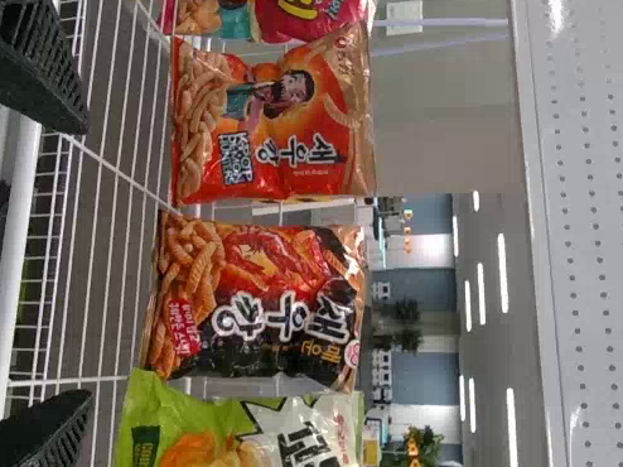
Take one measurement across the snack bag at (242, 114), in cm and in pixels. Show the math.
True size ≈ 19.1 cm
Edges: (173, 118), (368, 109)
Size in pixels = √((368 − 173)² + (118 − 109)²) = 195 px
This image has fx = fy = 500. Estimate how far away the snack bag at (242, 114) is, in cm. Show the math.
Depth = focal length × true size ÷ size in pixels = 500 × 19.1 ÷ 195 = 49.0 cm
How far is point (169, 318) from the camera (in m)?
0.427
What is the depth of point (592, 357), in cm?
43.5
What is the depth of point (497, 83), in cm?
152.8
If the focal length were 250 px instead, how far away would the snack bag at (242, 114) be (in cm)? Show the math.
Depth = focal length × true size ÷ size in pixels = 250 × 19.1 ÷ 195 = 24.5 cm
